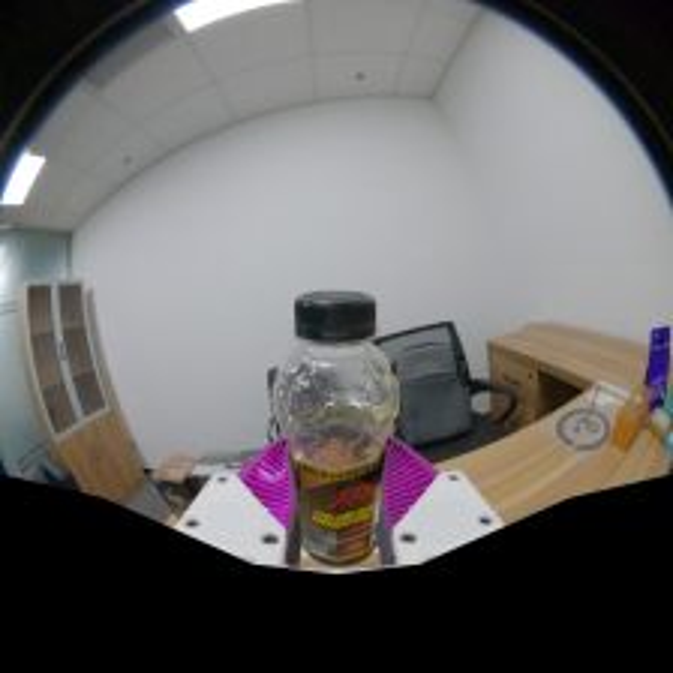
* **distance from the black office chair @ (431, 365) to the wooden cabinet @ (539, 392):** 50 cm
